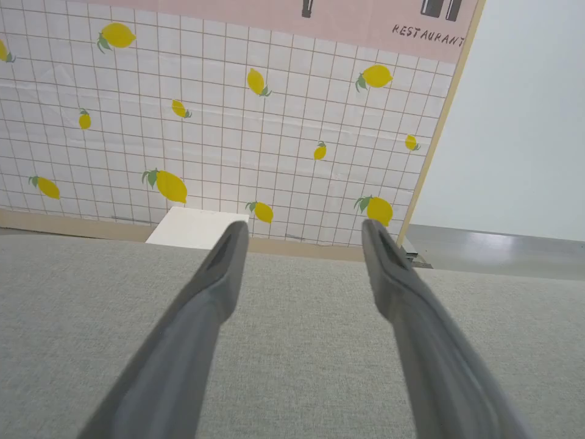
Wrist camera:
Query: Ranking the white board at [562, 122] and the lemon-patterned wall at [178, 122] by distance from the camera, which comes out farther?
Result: The white board is further away.
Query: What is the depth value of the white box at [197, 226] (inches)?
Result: I'd estimate 31 in.
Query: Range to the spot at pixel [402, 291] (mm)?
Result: Maybe 78 mm.
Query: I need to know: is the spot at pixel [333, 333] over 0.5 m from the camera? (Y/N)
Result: N
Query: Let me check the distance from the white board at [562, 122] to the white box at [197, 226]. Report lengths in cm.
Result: About 122 cm.
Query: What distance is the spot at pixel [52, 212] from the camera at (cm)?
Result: About 86 cm from the camera.
